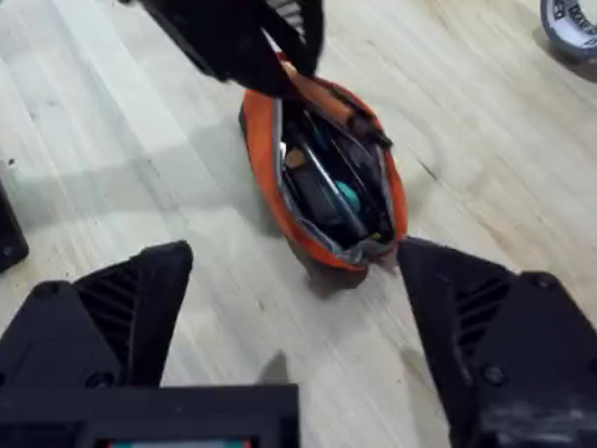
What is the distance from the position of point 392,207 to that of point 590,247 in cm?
19.6

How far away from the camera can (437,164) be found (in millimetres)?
457

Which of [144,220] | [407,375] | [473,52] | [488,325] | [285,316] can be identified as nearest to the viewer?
[488,325]

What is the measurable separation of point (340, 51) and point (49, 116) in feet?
1.134

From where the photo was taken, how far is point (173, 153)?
48.8 cm

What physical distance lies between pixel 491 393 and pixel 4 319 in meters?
0.468

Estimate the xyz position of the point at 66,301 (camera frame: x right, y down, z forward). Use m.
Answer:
(-0.067, 0.022, 0.130)

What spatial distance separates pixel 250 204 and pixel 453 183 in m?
0.201

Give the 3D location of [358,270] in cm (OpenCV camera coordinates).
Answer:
(5.6, 4.3, 42.2)

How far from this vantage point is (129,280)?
0.484 feet

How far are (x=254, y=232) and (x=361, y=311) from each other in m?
0.127

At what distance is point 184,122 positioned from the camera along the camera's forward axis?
50.2 cm

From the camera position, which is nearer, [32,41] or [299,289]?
[299,289]

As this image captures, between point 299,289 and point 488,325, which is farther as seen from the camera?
point 299,289

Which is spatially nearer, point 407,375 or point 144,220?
point 407,375

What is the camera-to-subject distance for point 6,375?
10.7 cm

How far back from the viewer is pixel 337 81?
19.91 inches

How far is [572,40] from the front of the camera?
46.8 centimetres

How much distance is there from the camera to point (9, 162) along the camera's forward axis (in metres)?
0.502

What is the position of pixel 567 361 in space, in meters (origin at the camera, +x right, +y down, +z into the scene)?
(0.063, 0.032, 0.108)

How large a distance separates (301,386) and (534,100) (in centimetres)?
37.2

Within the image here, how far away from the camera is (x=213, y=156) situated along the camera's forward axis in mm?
483

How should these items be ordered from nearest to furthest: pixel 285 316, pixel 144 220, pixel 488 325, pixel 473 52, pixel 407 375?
pixel 488 325
pixel 407 375
pixel 285 316
pixel 144 220
pixel 473 52
